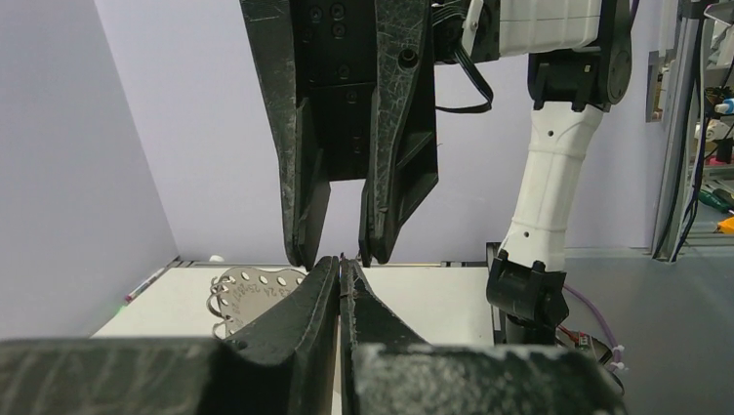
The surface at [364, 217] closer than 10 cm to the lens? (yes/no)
No.
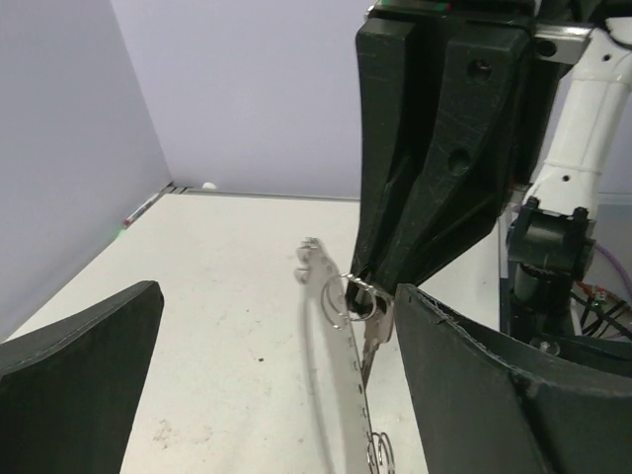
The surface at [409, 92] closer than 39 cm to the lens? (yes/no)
Yes.
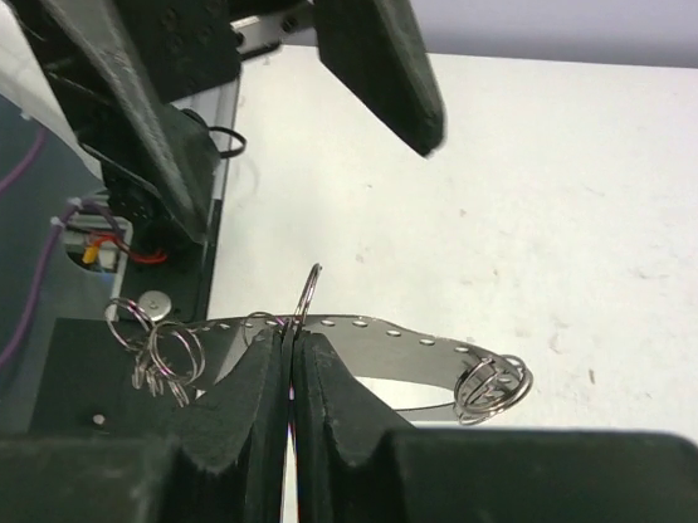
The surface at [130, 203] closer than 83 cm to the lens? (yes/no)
Yes.
